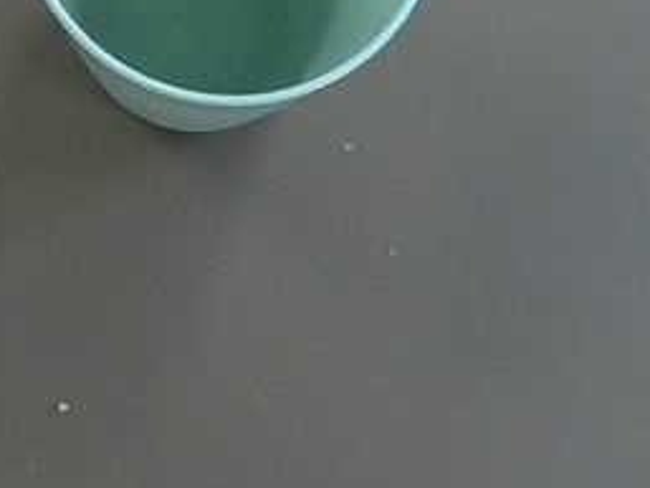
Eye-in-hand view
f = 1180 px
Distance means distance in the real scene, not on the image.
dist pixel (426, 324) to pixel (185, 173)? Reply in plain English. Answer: Measured in 3D, the distance from pixel (426, 324) to pixel (185, 173) is 69 mm.
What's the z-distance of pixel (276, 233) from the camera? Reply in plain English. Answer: The depth of pixel (276, 233) is 284 mm.
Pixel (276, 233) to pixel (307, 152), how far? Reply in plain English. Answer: A string stretched from pixel (276, 233) to pixel (307, 152) would measure 21 mm.
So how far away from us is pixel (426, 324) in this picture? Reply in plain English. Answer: Pixel (426, 324) is at a depth of 289 mm.
